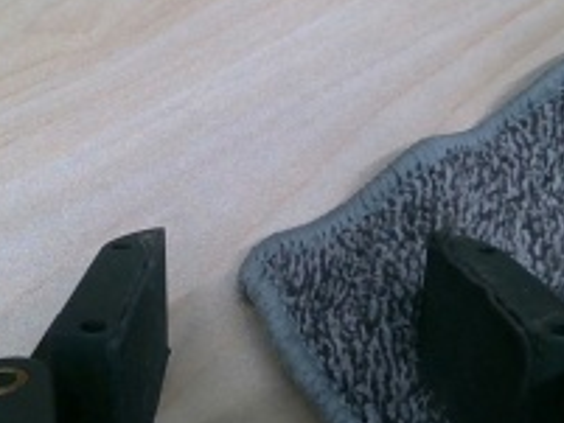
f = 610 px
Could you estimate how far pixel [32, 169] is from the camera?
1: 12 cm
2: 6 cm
1
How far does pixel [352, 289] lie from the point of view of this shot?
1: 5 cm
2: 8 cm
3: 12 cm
3
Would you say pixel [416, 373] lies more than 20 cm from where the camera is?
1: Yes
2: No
2
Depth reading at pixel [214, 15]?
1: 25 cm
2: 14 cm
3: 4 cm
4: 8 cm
2
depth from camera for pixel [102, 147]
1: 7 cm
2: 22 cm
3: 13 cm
3
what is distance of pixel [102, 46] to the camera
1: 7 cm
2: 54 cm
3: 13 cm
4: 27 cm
3
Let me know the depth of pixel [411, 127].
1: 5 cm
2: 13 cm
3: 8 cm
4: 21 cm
2
